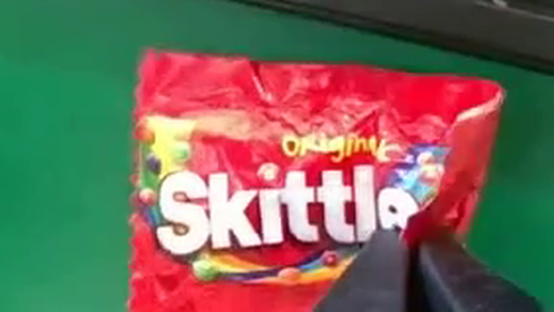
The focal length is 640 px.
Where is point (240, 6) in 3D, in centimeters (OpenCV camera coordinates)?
(-0.6, -2.8, 12.1)

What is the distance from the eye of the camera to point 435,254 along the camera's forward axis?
0.291 feet

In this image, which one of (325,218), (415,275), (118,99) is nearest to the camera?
(415,275)

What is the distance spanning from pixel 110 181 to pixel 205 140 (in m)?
0.029

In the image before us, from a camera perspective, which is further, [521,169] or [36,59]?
[36,59]

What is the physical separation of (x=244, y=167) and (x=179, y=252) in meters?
0.019

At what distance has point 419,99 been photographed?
0.343ft

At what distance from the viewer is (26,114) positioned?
13.5 cm

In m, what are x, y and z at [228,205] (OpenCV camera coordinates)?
(-0.008, 0.008, 0.112)

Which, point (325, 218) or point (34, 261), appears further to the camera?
point (34, 261)

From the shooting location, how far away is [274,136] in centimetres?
11.0

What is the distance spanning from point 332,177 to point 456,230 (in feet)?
0.075

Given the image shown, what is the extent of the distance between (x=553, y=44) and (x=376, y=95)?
3.0cm

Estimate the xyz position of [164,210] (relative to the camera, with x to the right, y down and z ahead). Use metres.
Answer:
(-0.019, 0.010, 0.115)

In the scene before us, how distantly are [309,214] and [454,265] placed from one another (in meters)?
0.031

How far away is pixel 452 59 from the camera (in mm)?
111

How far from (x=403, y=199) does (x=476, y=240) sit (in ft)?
0.065

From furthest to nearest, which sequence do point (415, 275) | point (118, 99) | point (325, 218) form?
point (118, 99)
point (325, 218)
point (415, 275)

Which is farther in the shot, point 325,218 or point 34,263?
point 34,263

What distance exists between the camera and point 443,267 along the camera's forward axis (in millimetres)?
84

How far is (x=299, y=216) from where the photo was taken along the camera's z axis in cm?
10.9

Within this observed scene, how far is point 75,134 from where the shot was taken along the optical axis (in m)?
0.132

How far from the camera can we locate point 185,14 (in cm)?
12.4
